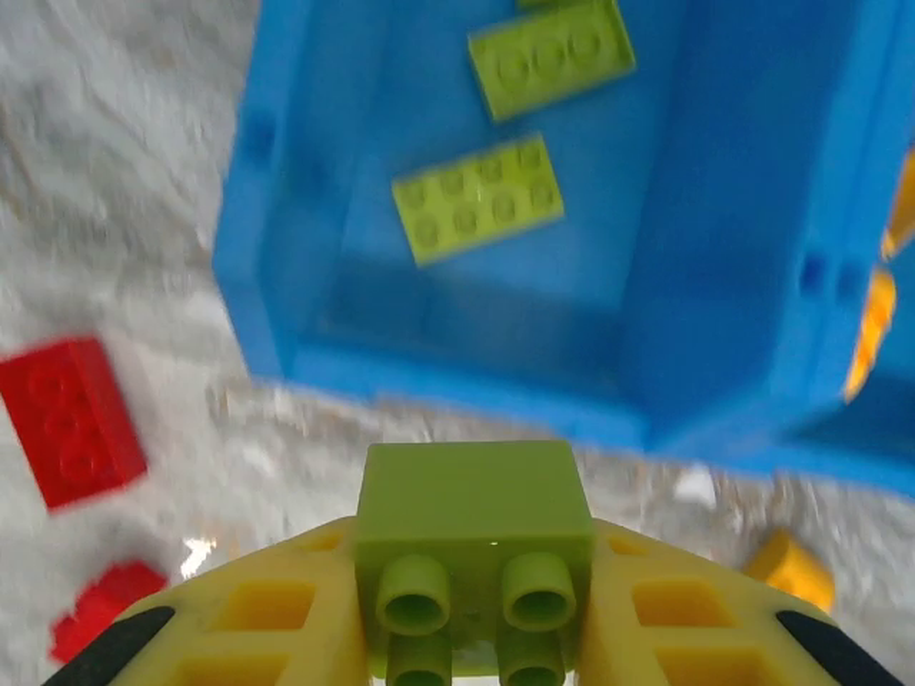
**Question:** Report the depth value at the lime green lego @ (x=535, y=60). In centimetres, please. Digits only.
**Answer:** 22.8

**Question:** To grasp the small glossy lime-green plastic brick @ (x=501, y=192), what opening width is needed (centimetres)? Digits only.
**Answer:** 3.4

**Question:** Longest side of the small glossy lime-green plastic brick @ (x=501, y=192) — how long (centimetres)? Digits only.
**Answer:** 6.4

